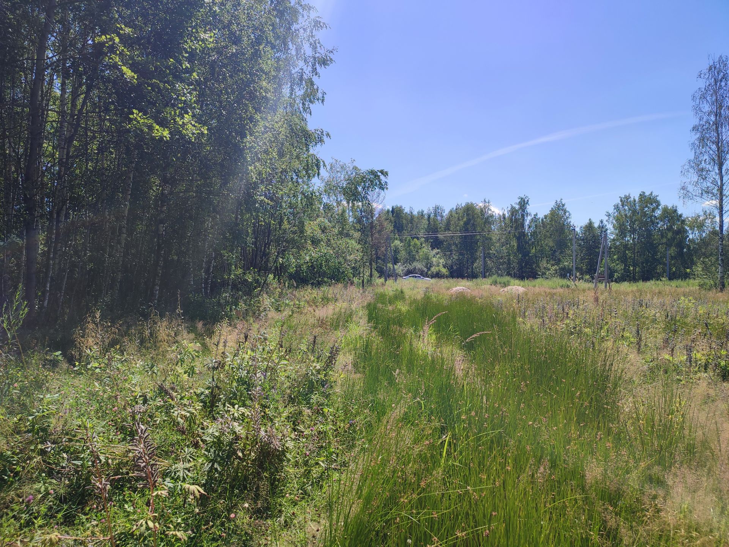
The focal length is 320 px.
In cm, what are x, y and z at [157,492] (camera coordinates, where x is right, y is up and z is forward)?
(-88, -93, 134)

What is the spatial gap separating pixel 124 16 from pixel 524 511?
421 inches

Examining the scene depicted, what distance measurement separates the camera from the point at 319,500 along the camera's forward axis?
6.75 feet

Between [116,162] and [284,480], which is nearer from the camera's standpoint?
[284,480]

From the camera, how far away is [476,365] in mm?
3738

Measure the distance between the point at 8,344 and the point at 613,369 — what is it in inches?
335

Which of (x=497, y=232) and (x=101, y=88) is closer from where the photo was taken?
(x=101, y=88)

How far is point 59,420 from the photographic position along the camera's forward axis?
244cm

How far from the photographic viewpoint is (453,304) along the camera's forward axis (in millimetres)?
8070

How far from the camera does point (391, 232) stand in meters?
32.8

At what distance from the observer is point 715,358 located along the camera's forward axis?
12.8ft

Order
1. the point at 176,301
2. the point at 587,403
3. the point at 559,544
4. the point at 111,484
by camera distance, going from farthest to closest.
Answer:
the point at 176,301 > the point at 587,403 > the point at 111,484 > the point at 559,544

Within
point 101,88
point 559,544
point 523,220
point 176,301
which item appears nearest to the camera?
point 559,544

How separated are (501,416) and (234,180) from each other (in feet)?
32.6

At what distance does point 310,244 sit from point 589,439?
557 inches

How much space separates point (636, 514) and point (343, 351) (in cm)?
368

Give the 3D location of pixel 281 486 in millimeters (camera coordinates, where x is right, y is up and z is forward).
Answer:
(-568, -1450, 2152)

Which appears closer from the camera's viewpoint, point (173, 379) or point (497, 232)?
point (173, 379)

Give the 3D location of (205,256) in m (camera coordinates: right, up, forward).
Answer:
(-6.33, 0.66, 12.62)

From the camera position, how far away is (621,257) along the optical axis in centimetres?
4441

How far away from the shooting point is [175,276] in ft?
39.8

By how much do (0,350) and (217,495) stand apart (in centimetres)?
424

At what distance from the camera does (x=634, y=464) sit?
2.02 metres
